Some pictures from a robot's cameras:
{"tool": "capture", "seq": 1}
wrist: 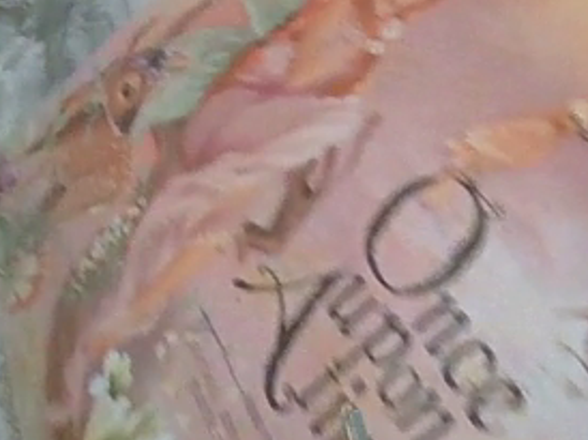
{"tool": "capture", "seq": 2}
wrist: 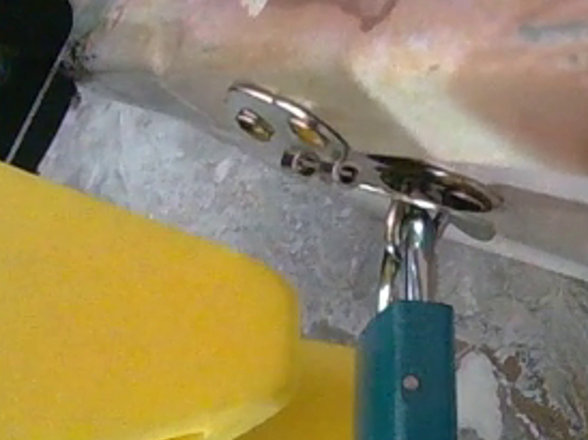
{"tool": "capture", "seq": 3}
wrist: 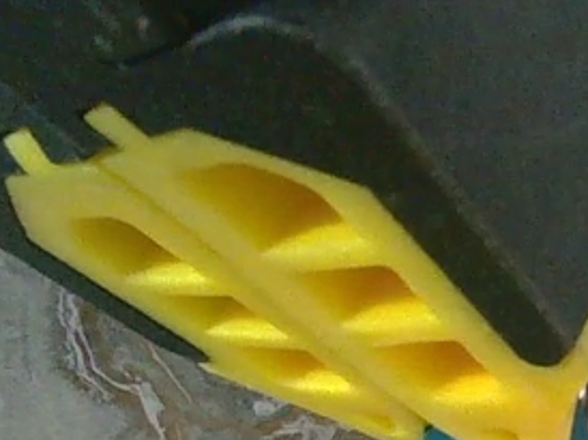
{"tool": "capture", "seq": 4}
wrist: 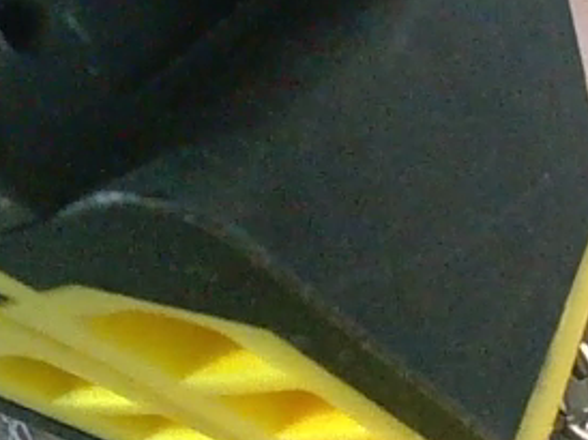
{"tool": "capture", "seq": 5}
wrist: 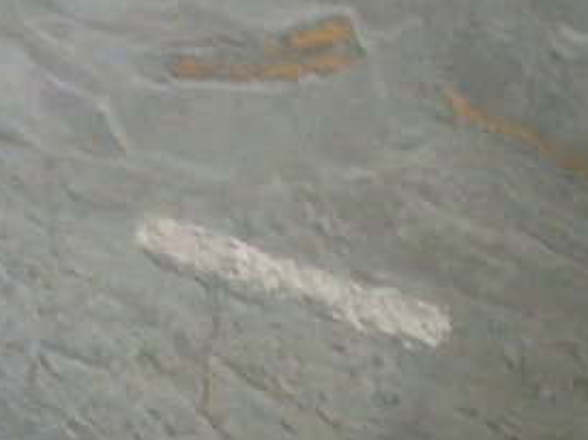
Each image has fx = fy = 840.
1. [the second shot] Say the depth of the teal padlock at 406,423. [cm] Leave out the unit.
8.6
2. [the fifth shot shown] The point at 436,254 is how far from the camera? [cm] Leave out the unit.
9.5
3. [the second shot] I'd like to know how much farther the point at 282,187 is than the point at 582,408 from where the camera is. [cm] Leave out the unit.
13.6
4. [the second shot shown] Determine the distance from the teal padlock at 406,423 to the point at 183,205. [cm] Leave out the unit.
26.5
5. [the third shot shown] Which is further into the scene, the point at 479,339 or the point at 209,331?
point at 209,331
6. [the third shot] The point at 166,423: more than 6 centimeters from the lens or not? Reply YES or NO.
YES.
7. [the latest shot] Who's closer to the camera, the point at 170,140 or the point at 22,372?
point at 170,140
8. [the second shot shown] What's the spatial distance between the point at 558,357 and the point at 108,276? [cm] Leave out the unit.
9.4
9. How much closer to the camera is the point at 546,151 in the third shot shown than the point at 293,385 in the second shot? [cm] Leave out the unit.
2.6
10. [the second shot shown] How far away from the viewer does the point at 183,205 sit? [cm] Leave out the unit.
34.4
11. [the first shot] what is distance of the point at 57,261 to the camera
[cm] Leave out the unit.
23.5
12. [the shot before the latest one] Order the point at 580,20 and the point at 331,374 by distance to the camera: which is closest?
point at 331,374
